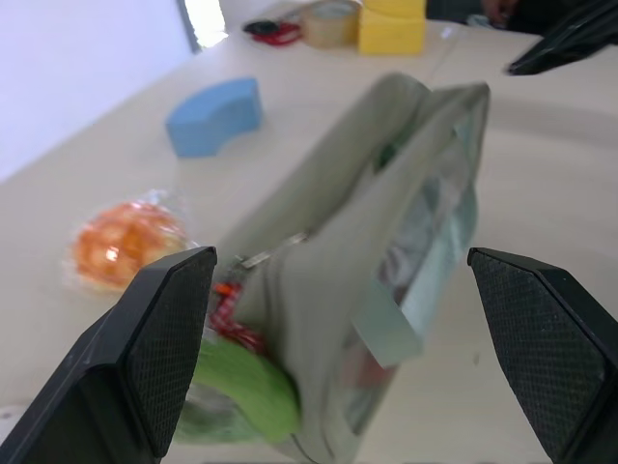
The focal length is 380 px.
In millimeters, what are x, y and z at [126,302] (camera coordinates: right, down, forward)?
(-33, 12, 68)

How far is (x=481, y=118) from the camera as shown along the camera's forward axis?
0.853 feet

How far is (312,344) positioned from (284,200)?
72mm

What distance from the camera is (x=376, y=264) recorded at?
0.523ft

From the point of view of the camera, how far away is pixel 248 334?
16.0 cm

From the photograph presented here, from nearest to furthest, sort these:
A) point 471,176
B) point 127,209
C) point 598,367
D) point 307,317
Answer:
point 598,367 < point 307,317 < point 471,176 < point 127,209

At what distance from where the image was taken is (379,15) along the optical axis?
59.1cm

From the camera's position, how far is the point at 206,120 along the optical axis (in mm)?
439

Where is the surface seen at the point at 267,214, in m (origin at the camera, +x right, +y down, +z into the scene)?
(-0.020, -0.009, 0.182)

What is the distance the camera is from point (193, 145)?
45.8 centimetres

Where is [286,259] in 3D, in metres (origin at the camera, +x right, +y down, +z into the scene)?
(-0.010, 0.011, 0.162)

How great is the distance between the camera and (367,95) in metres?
0.254

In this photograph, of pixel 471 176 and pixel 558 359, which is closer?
pixel 558 359

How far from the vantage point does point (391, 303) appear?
0.184m

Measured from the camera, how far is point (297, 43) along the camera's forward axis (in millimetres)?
670

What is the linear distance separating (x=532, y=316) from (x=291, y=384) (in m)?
0.111

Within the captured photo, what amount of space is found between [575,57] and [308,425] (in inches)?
9.70

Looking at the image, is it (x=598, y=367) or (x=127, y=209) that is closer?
(x=598, y=367)

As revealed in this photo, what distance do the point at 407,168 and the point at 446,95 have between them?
9.0 cm

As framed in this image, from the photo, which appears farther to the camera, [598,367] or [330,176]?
[330,176]

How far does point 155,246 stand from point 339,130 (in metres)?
0.212

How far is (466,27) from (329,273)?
69.6 centimetres

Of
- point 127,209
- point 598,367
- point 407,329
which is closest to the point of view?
point 598,367
